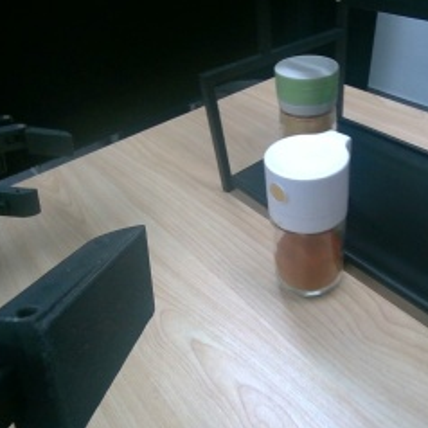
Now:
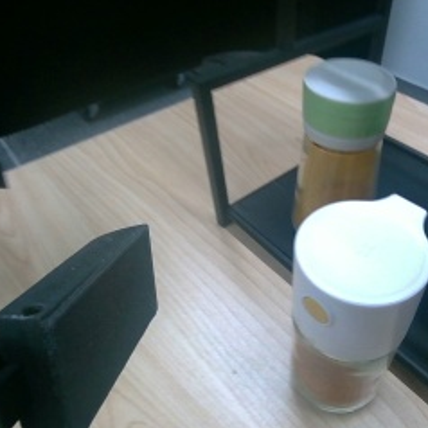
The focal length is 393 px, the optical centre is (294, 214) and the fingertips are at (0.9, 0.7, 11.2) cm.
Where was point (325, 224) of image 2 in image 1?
[283, 146]
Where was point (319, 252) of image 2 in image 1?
[279, 158]
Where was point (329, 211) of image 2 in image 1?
[287, 140]
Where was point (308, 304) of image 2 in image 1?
[273, 190]
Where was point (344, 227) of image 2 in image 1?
[297, 147]
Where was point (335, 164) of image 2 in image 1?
[302, 127]
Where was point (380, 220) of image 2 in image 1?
[320, 142]
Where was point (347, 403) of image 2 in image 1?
[315, 286]
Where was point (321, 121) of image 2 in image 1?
[288, 95]
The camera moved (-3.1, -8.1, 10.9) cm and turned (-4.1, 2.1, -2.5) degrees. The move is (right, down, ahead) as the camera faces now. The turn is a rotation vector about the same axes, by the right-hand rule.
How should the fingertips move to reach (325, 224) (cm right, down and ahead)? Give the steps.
Match in image 1: (283, 146)
Lens distortion: small
With the camera's turn undone = (283, 146) rotated by (4.1, -2.1, 2.5) degrees = (272, 116)
Parallax in y = 116 - 224 = -108 px
Pixels from centre = 116 - 214 = -98 px
Depth = (focal length × move down - pixels from centre × move ahead) / parallax = (393 × (-8.1) - (-98) × 10.9) / (-108) = (-3183.3 - (-1068.2)) / (-108) = -2115.1 / (-108) = 19.6 cm
Right of the camera = (x - centre x) × depth / focal length = (325 - 294) × 19.6 / 393 = 1.5 cm
Down from the camera = (y - centre y) × depth / focal length = (224 - 214) × 19.6 / 393 = 0.5 cm
From the fingertips = (right, down, depth) - fingertips = (1.5, 0.5, 19.6) - (0.9, 0.7, 11.2) = (0.6, -0.2, 8.4) cm
If I closed now, would that point be between the fingertips? no
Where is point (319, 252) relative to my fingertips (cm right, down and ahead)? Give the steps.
Match in image 1: (279, 158)
Lens distortion: small
With the camera's turn undone = (279, 158) rotated by (4.1, -2.1, 2.5) degrees = (267, 128)
Parallax in y = 128 - 252 = -124 px
Pixels from centre = 128 - 214 = -86 px
Depth = (focal length × move down - pixels from centre × move ahead) / parallax = (393 × (-8.1) - (-86) × 10.9) / (-124) = (-3183.3 - (-937.4)) / (-124) = -2245.9 / (-124) = 18.1 cm
Right of the camera = (x - centre x) × depth / focal length = (319 - 294) × 18.1 / 393 = 1.2 cm
Down from the camera = (y - centre y) × depth / focal length = (252 - 214) × 18.1 / 393 = 1.8 cm
From the fingertips = (right, down, depth) - fingertips = (1.2, 1.8, 18.1) - (0.9, 0.7, 11.2) = (0.3, 1.1, 6.9) cm
If I closed now, would that point be between the fingertips? no
